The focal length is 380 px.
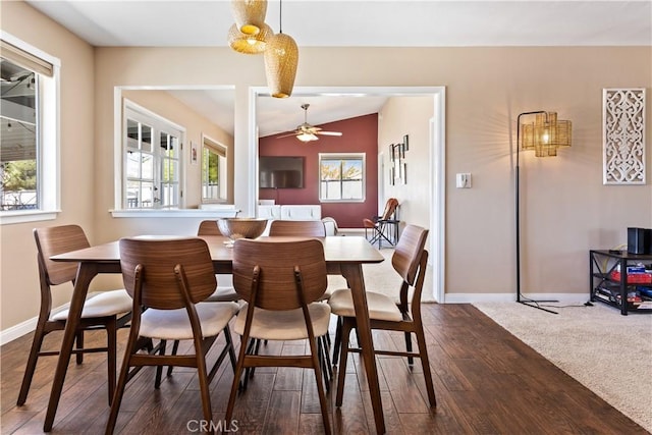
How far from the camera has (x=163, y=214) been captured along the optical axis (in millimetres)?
3654

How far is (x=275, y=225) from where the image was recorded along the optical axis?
264 centimetres

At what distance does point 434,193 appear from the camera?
382cm

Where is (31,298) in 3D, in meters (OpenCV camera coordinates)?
(-2.26, 0.62, 2.89)

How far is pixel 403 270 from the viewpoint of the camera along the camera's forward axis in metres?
2.01

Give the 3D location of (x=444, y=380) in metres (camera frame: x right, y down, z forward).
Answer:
(0.67, 0.92, 2.13)

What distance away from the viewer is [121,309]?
192cm

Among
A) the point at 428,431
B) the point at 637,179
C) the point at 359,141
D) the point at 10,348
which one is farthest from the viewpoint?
the point at 359,141

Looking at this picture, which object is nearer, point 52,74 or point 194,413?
point 194,413

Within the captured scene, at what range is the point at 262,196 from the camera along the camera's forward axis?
10.2 m

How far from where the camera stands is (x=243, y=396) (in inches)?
77.0

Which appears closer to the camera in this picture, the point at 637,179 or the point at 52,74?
the point at 52,74

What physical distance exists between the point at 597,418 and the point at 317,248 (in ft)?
5.11

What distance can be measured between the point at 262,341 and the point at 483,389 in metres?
1.46

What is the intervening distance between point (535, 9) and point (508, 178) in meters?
1.45

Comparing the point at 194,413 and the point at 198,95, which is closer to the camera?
the point at 194,413

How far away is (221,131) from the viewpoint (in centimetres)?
810

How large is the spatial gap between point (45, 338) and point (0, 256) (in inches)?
25.8

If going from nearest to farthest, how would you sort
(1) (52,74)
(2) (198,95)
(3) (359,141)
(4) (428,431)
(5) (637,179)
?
(4) (428,431) < (1) (52,74) < (5) (637,179) < (2) (198,95) < (3) (359,141)

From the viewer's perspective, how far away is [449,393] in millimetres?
1985

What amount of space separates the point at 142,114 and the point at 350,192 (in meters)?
6.26

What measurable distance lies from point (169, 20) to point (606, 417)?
392cm

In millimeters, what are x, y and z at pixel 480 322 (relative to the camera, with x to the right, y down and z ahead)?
(1276, 867, 3119)
